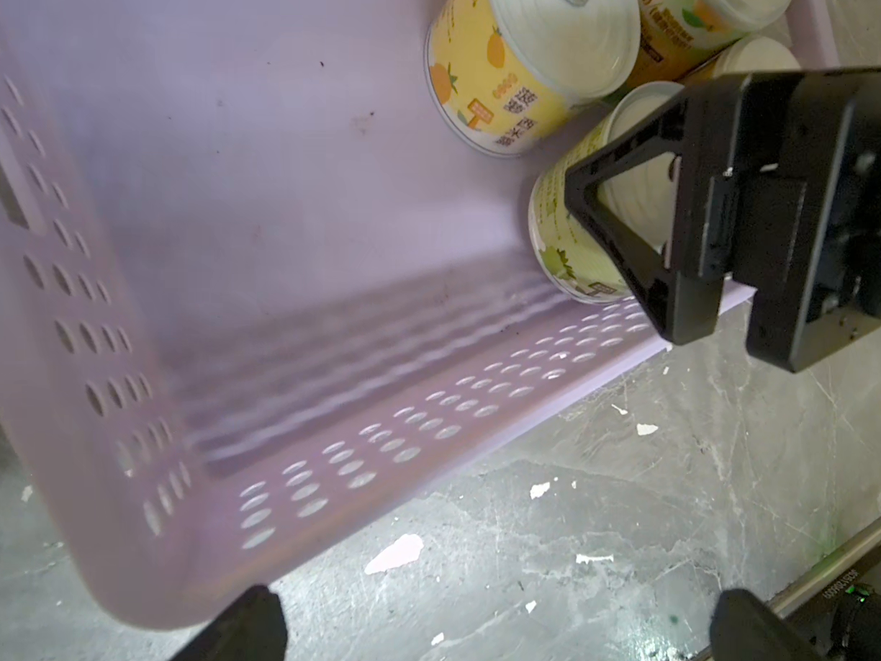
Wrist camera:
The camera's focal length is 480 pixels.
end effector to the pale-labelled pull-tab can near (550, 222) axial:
16cm
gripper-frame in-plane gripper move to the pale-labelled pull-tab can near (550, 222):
3cm to the right / 3cm up
